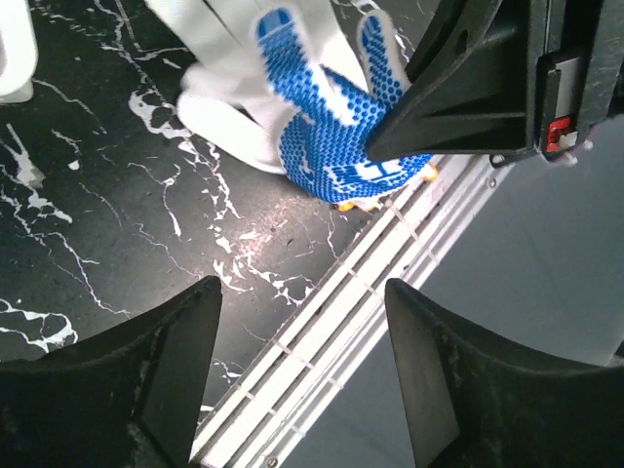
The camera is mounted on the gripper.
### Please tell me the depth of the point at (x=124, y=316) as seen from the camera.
26.8 centimeters.

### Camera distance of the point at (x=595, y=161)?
48.3 centimeters.

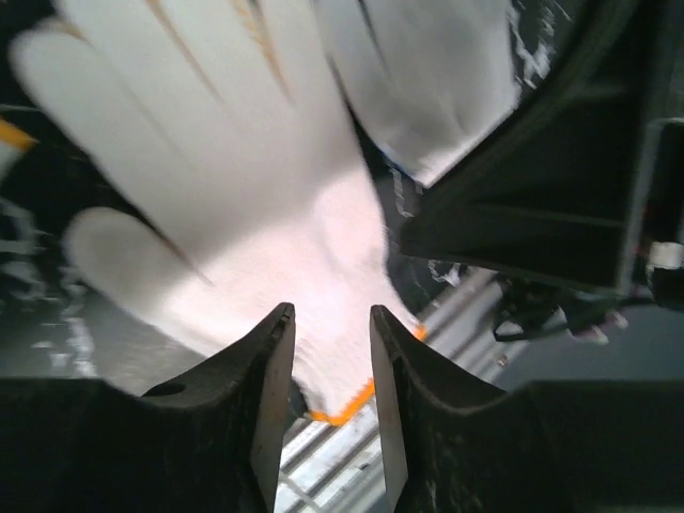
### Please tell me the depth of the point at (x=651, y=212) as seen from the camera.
14.1 centimeters.

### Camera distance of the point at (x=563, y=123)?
13.0 centimeters.

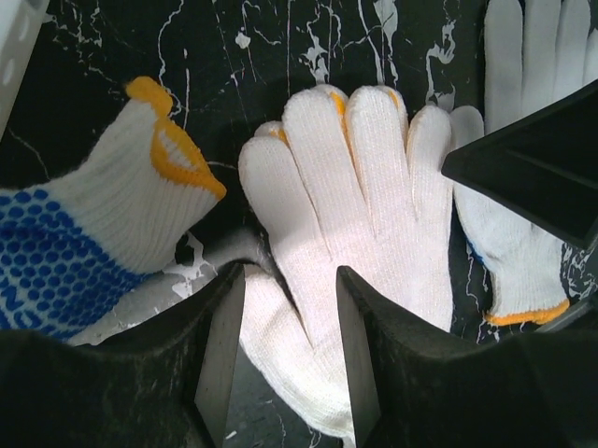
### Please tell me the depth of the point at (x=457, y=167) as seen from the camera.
19.0 centimeters.

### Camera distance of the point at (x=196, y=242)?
17.4 centimeters.

